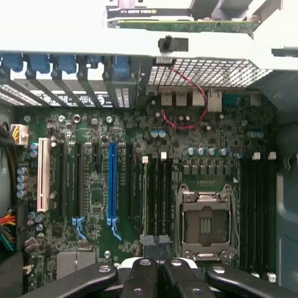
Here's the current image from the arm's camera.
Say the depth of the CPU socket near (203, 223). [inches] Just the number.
11.9
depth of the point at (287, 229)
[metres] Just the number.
0.292
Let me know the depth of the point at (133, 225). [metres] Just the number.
0.300
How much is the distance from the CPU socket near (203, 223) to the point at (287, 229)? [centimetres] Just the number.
9.9
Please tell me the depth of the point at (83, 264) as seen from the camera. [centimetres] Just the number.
28.6
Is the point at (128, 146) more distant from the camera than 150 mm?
yes
